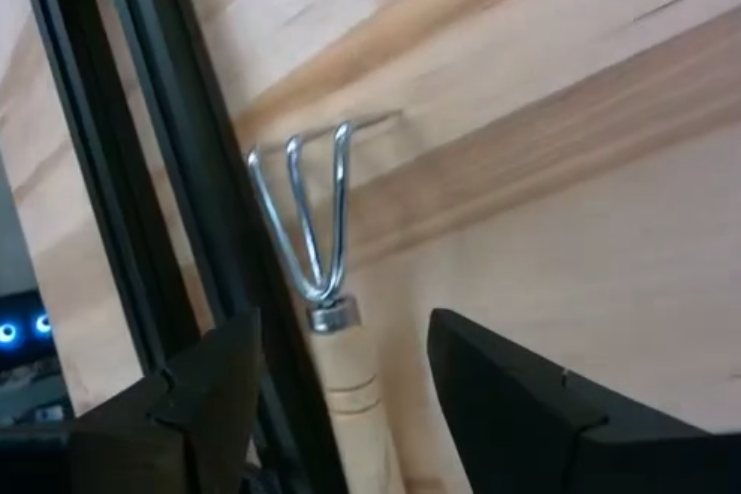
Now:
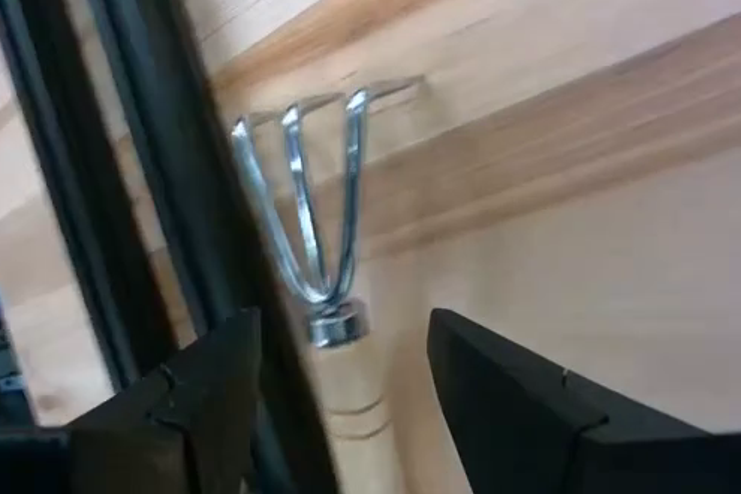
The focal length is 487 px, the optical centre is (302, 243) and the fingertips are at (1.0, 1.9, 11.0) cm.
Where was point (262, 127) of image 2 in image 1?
[271, 156]
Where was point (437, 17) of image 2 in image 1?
[411, 62]
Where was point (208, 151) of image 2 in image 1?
[229, 177]
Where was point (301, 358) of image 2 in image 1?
[306, 344]
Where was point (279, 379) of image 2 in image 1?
[288, 360]
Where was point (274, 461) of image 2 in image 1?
[284, 435]
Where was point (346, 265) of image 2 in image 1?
[338, 265]
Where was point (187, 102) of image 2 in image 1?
[212, 138]
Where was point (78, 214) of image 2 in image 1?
[120, 236]
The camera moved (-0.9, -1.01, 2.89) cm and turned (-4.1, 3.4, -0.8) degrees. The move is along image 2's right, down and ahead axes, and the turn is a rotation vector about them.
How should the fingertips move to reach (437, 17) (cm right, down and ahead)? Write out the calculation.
In image 1: (411, 62)
Lens distortion: small
With the camera's turn undone = (411, 62) rotated by (4.1, -3.4, 0.8) degrees = (387, 25)
Disparity in x = 387 − 437 = -50 px
Pixels from centre = 387 − 302 = 85 px
Depth = (focal length × move right − pixels from centre × move ahead) / disparity = (487 × (-0.9) − 85 × 2.89) / (-50) = (-438.3 − 245.65) / (-50) = -683.95 / (-50) = 13.7 cm
Right of the camera = (x − centre x) × depth / focal length = (437 − 302) × 13.7 / 487 = 3.8 cm
Down from the camera = (y − centre y) × depth / focal length = (17 − 243) × 13.7 / 487 = -6.4 cm
Offset = (right, down, depth) − fingertips = (3.8, -6.4, 13.7) − (1.0, 1.9, 11.0) = (2.8, -8.3, 2.7) cm
Between the fingers? no
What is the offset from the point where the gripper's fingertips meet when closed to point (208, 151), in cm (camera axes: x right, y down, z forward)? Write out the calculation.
In image 1: (229, 177)
Lens distortion: small, but there's too little parallax to triangulate reliably
Depth by eye ≈ 16.1 cm
Right of the camera = (x − centre x) × depth / focal length = (208 − 302) × 16.1 / 487 = -3.1 cm
Down from the camera = (y − centre y) × depth / focal length = (151 − 243) × 16.1 / 487 = -3.0 cm
Offset = (right, down, depth) − fingertips = (-3.1, -3.0, 16.1) − (1.0, 1.9, 11.0) = (-4.1, -4.9, 5.1) cm
Between the fingers? no
